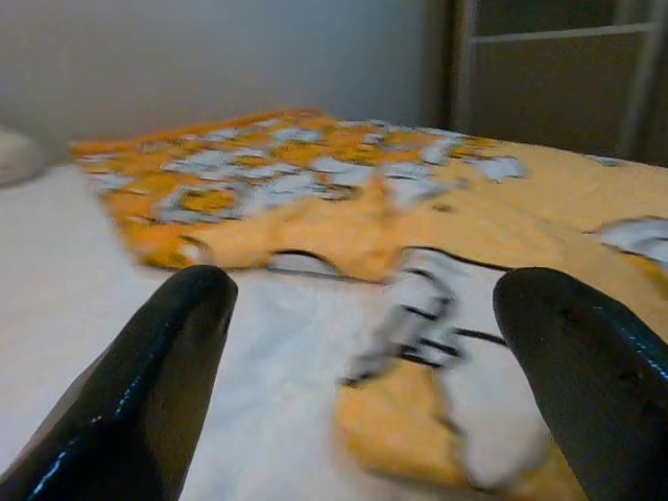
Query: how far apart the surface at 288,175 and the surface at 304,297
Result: ~42.2 centimetres
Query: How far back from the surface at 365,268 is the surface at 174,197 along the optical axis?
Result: ~29.7 centimetres
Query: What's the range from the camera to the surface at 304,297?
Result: ~44.6 centimetres
